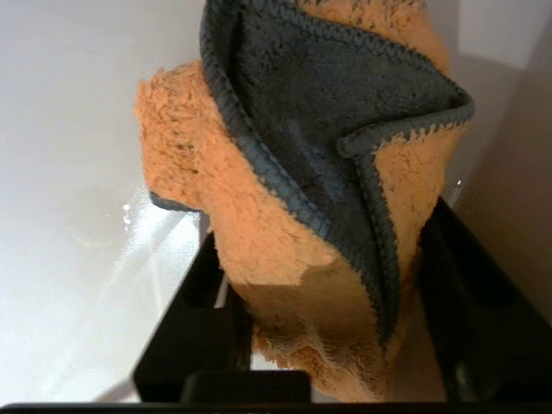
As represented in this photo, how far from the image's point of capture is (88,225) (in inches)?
5.86

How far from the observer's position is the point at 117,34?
140 millimetres

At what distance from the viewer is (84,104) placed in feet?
0.469

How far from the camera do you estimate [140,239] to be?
0.492 ft

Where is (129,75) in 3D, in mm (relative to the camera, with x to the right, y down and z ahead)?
(-54, -49, 142)

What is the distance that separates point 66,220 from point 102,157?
0.028m

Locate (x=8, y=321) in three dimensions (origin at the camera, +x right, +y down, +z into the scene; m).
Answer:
(-0.106, 0.046, 0.153)

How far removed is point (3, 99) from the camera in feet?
0.466

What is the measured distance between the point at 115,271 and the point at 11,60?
8.6 cm

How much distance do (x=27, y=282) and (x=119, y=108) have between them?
0.255 feet

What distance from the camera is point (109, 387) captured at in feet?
0.518

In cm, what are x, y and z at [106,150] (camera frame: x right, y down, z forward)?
(-6.4, -2.1, 14.5)

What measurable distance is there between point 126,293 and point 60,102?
0.252 ft

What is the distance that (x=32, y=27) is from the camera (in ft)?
0.455

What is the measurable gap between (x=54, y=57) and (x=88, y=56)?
1.2 cm

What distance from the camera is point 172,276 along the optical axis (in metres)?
0.152

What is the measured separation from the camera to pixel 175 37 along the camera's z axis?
0.139 meters

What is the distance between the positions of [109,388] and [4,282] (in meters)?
0.059
